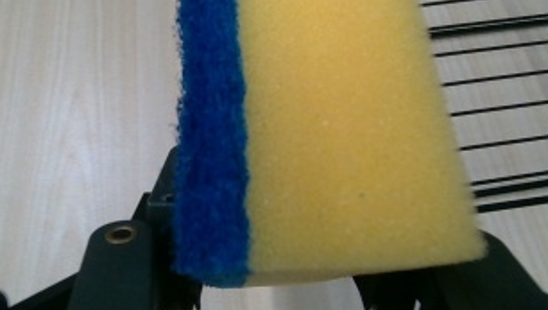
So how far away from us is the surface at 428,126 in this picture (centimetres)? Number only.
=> 6.3
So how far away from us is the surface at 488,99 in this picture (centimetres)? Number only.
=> 25.1
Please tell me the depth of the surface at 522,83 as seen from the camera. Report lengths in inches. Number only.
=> 10.1
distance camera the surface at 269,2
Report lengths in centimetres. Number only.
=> 6.4
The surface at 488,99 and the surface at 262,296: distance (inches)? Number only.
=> 7.1
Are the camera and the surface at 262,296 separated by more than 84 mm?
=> Yes
